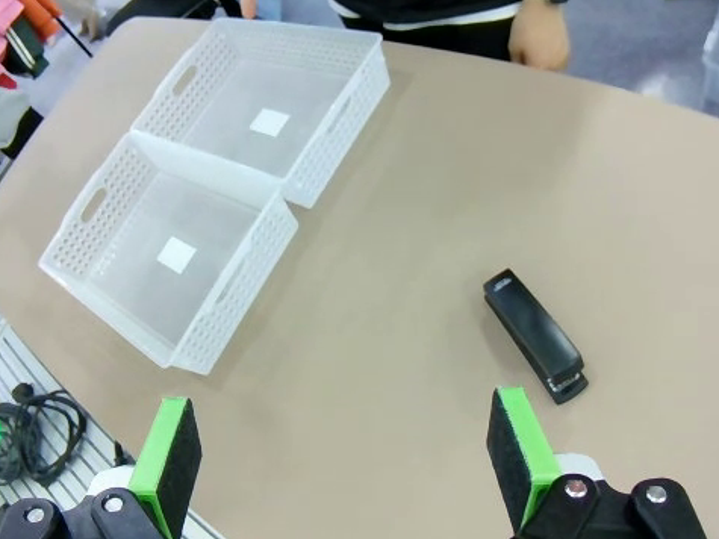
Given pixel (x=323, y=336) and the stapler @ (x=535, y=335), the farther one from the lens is pixel (x=323, y=336).
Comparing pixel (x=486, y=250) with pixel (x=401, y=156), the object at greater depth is pixel (x=401, y=156).
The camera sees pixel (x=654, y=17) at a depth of 64.6 inches.
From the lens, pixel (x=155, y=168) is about 28.2 inches away.
